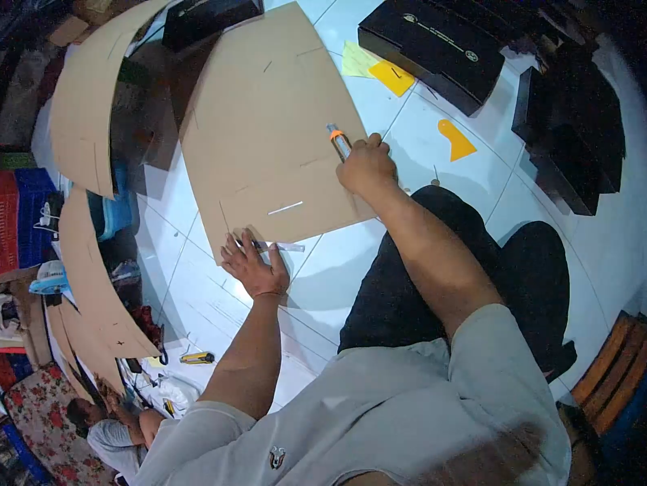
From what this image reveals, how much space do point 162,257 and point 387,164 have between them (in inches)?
24.85

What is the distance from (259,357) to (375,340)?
21.9 centimetres

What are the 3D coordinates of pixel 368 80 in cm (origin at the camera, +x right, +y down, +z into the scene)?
(11.2, -36.5, 47.1)

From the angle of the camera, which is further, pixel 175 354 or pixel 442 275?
pixel 175 354

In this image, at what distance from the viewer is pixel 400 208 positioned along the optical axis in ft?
1.17

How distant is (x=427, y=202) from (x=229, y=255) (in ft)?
1.43

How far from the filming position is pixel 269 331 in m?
0.44

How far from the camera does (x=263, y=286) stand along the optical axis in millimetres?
523

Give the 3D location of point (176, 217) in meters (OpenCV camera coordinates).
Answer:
(-0.389, -0.070, 0.580)

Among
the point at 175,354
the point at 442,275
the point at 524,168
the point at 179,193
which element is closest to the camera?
the point at 442,275

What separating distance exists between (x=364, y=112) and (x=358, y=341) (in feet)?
1.58

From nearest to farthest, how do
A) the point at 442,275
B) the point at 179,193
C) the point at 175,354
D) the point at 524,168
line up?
the point at 442,275
the point at 524,168
the point at 179,193
the point at 175,354

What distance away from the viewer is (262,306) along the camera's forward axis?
1.638ft

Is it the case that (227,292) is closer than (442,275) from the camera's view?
No

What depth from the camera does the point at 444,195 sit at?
427 mm

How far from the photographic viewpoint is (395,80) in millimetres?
461

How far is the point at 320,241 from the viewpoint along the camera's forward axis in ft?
1.79

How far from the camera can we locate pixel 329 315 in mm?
542

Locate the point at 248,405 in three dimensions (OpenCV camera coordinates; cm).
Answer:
(-10.2, 23.4, 29.1)

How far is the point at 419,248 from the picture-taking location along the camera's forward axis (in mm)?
330

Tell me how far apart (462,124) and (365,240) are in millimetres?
359

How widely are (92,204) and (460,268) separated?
83.8 cm

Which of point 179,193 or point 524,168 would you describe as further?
point 179,193
